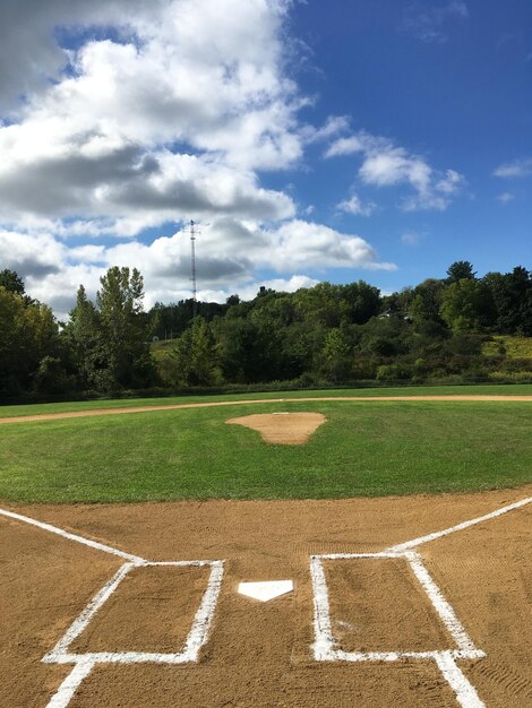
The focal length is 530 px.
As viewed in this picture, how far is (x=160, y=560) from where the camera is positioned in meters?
6.71

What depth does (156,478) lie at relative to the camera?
1106 centimetres

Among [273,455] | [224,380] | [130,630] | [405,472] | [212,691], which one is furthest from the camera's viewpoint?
[224,380]

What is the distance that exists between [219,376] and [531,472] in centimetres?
4518

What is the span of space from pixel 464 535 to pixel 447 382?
38.4m

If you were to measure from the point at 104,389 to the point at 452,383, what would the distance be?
29839mm

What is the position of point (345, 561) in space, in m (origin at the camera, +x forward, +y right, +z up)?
(6.43, 0.97, -2.54)

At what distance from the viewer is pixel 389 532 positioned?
7.45 m

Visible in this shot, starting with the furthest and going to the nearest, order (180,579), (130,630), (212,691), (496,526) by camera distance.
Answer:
(496,526) > (180,579) > (130,630) > (212,691)

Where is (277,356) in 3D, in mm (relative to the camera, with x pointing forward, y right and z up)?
(58500, 1321, -315)

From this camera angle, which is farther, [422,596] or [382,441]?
[382,441]

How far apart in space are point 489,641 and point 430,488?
5199mm

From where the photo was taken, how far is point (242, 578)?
6066mm

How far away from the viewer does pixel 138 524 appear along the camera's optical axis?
8.27m

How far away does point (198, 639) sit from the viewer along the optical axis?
476cm

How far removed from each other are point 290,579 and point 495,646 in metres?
2.23

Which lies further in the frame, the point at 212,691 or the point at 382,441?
the point at 382,441

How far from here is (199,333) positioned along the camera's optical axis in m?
54.0

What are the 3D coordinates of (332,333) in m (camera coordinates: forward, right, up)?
(62.28, 7.84, 2.48)

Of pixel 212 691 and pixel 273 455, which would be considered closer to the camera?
pixel 212 691

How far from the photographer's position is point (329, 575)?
6047mm

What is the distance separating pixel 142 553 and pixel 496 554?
14.8 ft

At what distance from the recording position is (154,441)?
15508mm
